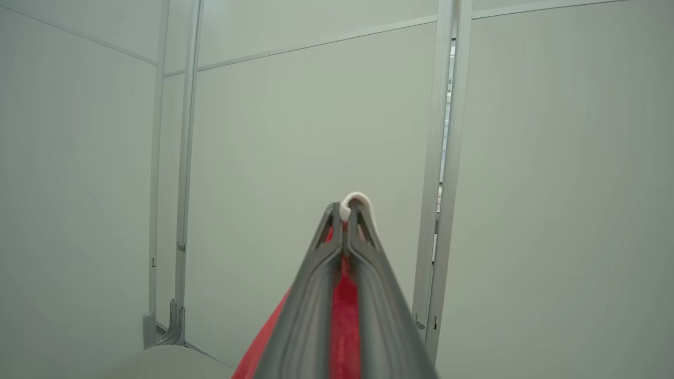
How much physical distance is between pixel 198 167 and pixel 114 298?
53.2 cm

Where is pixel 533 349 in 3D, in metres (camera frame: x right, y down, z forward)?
(0.417, 0.342, 0.529)

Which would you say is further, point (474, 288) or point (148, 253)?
point (148, 253)

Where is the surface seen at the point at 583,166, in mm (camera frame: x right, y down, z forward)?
(482, -44, 489)

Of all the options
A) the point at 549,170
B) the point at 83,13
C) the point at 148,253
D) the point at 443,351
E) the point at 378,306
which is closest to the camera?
the point at 378,306

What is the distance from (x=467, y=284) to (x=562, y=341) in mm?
205

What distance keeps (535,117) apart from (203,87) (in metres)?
1.027

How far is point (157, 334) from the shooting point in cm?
103.4

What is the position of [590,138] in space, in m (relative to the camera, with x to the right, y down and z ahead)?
(0.490, -0.097, 0.481)

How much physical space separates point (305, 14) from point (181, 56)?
0.543 meters

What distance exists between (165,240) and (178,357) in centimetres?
54.9

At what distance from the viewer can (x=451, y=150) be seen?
1.963 ft

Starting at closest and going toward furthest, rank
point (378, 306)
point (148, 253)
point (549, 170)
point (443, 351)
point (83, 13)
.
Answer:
point (378, 306) < point (549, 170) < point (443, 351) < point (83, 13) < point (148, 253)

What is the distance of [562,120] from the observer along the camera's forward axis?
502mm

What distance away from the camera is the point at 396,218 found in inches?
25.79

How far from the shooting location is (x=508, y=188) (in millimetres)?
550

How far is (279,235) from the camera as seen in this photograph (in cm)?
82.5

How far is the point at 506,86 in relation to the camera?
21.49 inches

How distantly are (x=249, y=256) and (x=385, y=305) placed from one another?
35.63 inches

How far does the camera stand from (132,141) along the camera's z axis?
882 mm

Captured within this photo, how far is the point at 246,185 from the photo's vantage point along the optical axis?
87.9 cm

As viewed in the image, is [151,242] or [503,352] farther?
[151,242]

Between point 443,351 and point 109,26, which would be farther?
point 109,26
